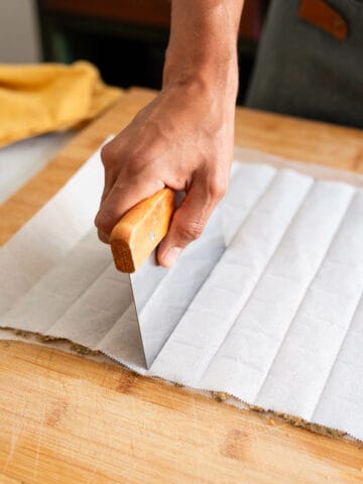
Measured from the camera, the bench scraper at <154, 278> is 74cm away.
